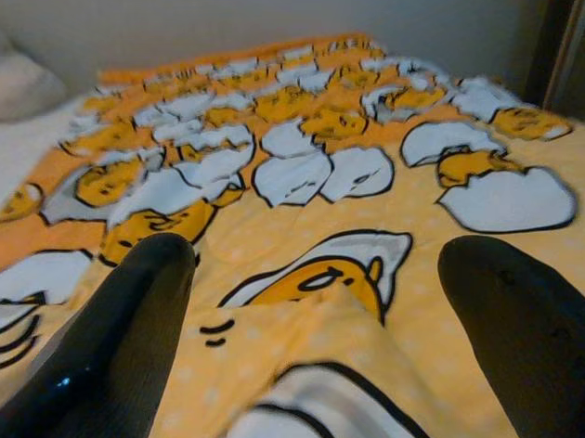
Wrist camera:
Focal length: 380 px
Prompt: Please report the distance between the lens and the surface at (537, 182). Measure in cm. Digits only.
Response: 39.5

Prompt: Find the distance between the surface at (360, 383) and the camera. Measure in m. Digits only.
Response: 0.209

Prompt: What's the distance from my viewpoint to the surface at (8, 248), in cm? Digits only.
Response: 44.8

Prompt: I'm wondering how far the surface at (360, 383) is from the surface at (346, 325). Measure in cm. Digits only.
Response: 5.0

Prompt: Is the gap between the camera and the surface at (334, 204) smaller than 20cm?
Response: nope

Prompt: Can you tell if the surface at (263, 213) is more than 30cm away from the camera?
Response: yep

